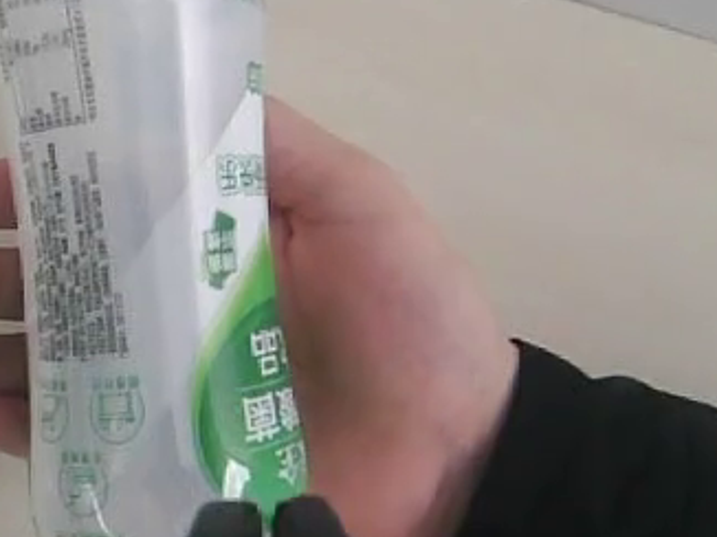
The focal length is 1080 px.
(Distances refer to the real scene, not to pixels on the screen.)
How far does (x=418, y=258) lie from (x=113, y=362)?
8.1 cm

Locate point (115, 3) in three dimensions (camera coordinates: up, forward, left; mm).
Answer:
(42, 169, 38)

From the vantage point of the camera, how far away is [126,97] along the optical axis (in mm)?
171

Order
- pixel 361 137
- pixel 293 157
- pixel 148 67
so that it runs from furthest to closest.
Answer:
pixel 361 137, pixel 293 157, pixel 148 67

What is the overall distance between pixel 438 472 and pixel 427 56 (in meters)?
0.193

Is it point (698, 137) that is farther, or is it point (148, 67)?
point (698, 137)

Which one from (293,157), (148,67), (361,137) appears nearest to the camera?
(148,67)

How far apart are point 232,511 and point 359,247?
0.424 ft

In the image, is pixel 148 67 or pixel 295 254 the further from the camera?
pixel 295 254

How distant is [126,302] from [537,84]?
0.256m

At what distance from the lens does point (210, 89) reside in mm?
175

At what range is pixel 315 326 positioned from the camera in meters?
0.244

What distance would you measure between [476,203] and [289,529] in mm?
290

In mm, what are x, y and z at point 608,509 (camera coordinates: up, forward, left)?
(-53, 245, -54)

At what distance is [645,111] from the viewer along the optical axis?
407 millimetres

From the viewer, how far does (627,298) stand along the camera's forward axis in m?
0.391

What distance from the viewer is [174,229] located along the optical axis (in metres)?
0.176

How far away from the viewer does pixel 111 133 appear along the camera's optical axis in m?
0.173

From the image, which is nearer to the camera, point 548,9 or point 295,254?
point 295,254

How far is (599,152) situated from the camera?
40.0cm

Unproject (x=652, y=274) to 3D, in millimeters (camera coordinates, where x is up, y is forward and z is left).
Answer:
(-2, 395, -102)

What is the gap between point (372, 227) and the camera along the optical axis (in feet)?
0.771

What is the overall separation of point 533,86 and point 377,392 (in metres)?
0.193
